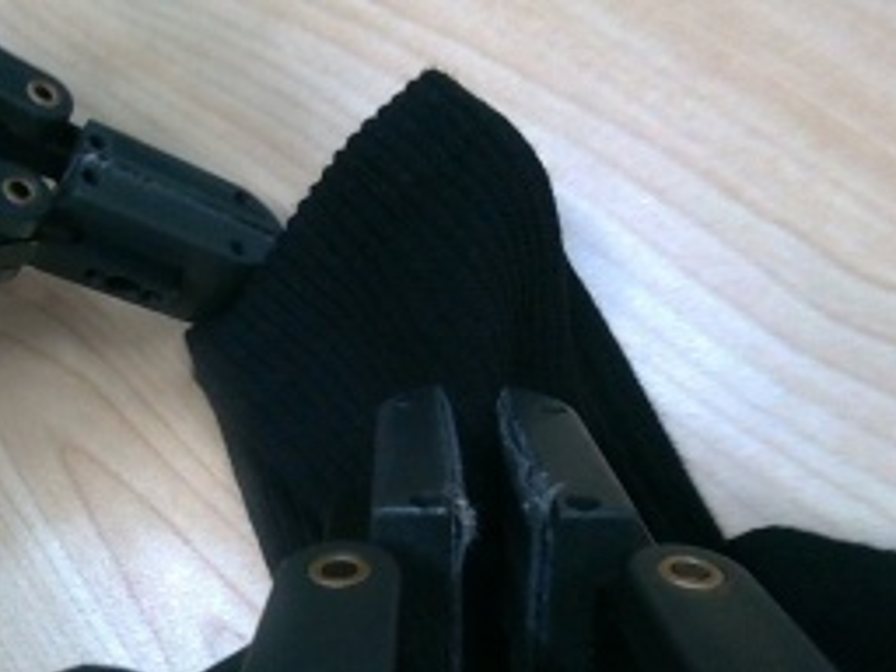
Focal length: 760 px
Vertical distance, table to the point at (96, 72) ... 0 cm.
